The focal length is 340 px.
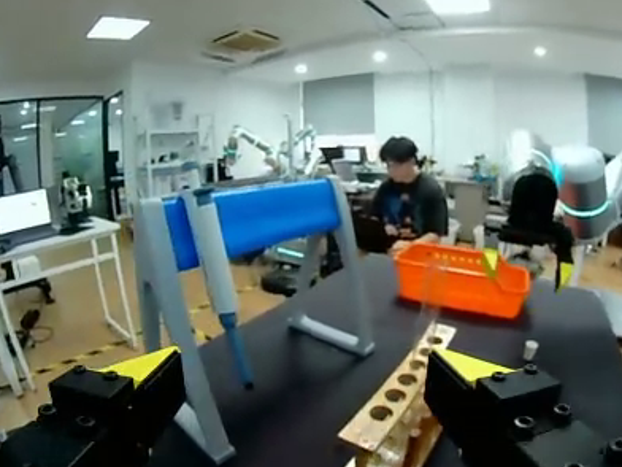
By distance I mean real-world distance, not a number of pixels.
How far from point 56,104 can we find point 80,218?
428.8 centimetres

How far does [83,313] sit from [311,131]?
9.780ft

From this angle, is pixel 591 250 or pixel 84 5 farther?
pixel 591 250

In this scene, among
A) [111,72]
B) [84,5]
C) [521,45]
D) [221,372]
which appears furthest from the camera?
[111,72]

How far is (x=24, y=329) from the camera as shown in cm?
168.6

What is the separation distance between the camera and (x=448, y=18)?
295.8 cm

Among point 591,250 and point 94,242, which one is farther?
point 591,250

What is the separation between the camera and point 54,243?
1270 millimetres

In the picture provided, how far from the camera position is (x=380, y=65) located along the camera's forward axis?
194.07 inches

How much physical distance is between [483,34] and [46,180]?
6542 millimetres

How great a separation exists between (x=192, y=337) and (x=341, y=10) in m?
3.687

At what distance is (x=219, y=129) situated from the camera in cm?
518.1

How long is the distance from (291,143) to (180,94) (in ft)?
8.056

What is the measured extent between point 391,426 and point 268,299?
2.311 meters

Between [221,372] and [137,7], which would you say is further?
[137,7]

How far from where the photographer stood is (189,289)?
263.3 centimetres

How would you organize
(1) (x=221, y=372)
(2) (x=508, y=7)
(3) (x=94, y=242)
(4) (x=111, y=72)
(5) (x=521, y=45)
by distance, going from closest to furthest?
(1) (x=221, y=372) < (3) (x=94, y=242) < (2) (x=508, y=7) < (5) (x=521, y=45) < (4) (x=111, y=72)

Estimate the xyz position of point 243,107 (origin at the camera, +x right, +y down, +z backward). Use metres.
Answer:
(-1.162, -2.191, -5.489)

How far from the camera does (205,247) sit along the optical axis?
0.295 m

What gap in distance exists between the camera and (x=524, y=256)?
2.384m

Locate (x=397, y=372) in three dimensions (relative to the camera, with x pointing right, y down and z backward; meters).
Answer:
(0.093, 0.148, -0.331)

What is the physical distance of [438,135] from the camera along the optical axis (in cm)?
503.6

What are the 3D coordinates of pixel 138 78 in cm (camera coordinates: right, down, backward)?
(-245.9, -222.2, -401.4)
